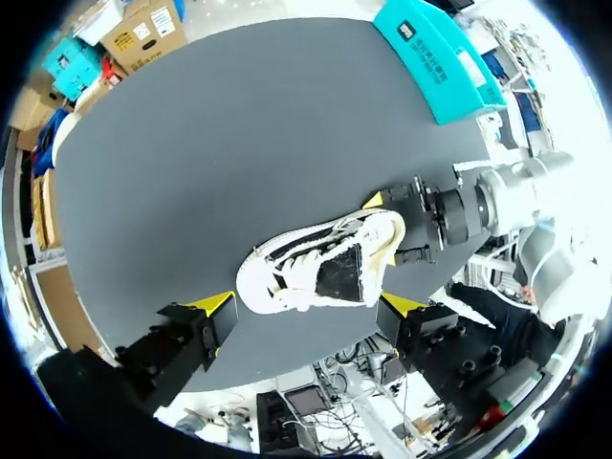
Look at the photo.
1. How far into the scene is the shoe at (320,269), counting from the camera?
21.1 cm
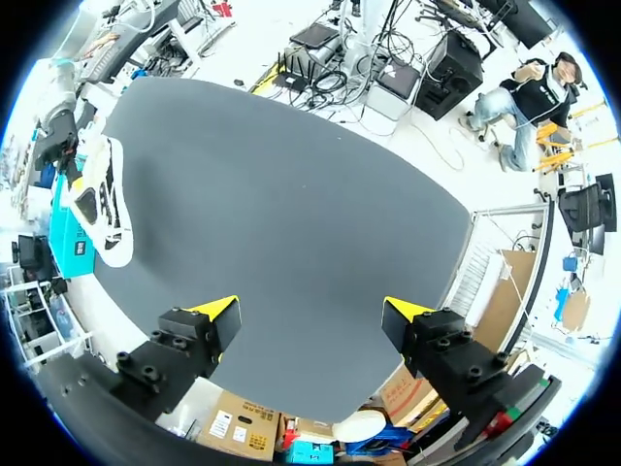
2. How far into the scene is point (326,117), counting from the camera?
104.0 cm
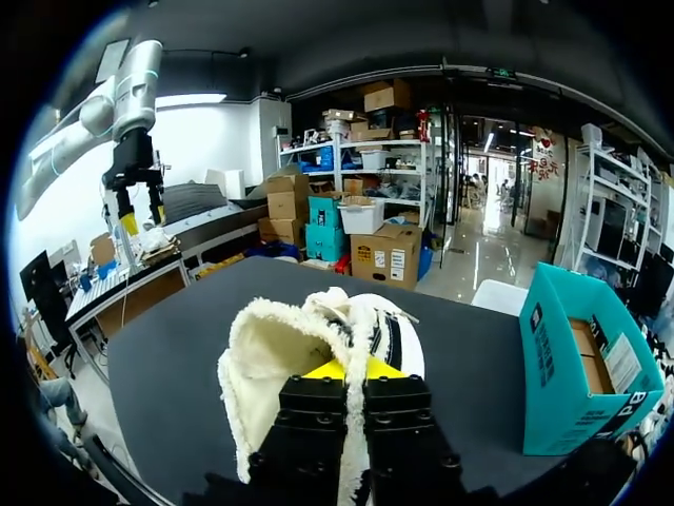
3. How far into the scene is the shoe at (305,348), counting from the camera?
12.6 cm
